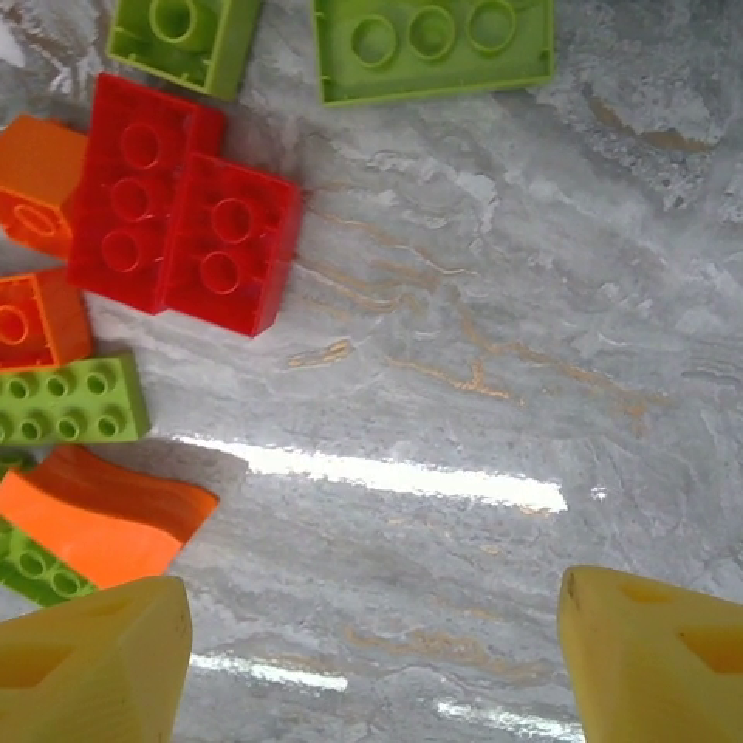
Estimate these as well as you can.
Question: If you had to move the orange lego located at (115, 522) by hand to line it up with the gripper, which sideways direction in the image would you move it?
Answer: right

Question: Is the direct distance between the lime green plastic brick located at (384, 50) and the gripper's fingertips over 10 inches? Return a boolean.
Answer: false

Question: In the frame, which way do you look from the lime green plastic brick located at (384, 50) to find the orange lego located at (115, 522): down or up?
Answer: down

